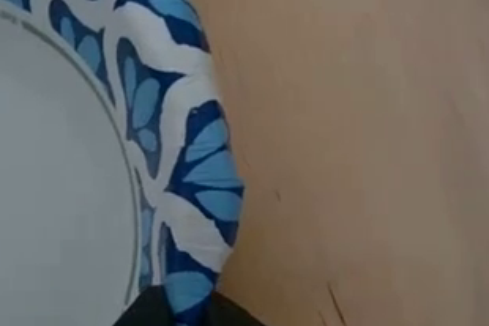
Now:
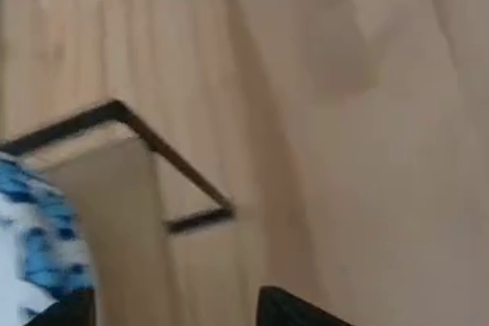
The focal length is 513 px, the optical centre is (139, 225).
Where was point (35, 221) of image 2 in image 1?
moved
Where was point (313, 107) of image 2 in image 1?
out of view
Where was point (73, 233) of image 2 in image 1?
moved
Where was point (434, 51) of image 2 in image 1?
out of view
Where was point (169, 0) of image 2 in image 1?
out of view
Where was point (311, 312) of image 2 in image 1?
on the gripper
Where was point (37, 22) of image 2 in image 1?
out of view
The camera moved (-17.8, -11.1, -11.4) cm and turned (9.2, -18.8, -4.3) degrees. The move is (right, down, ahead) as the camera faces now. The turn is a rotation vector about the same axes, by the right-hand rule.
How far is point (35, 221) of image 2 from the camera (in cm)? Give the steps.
Same point in image 1: it moved, so can't triangulate
Depth by eye ≈ 18.5 cm
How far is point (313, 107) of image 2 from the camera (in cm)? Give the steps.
Same point in image 1: out of view, so can't triangulate
Depth by eye ≈ 36.7 cm
